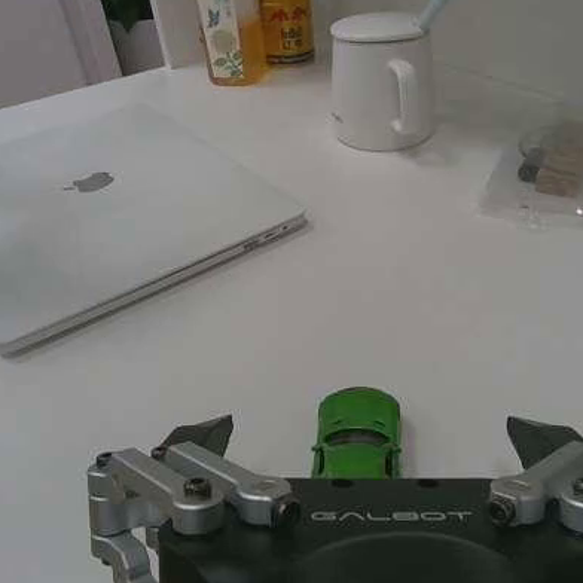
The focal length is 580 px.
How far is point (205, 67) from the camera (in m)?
0.685
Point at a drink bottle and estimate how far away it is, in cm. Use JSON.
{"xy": [217, 6], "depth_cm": 58.2}
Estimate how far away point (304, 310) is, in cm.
32.2
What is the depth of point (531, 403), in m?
0.263
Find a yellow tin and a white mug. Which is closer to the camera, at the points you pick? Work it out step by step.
Yellow tin: at (283, 21), depth: about 63.3 cm
White mug: at (377, 78), depth: about 44.0 cm
Comparison: 44.0 < 63.3
Closer to the camera: white mug
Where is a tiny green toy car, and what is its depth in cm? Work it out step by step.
Location: (359, 432)
Edges: (317, 433), (400, 433)
Apparent span = 400 - 317 = 83 px
Actual span: about 3.4 cm
Depth = focal length * actual span / apparent span = 580 * 3.4 / 83 = 23.8 cm
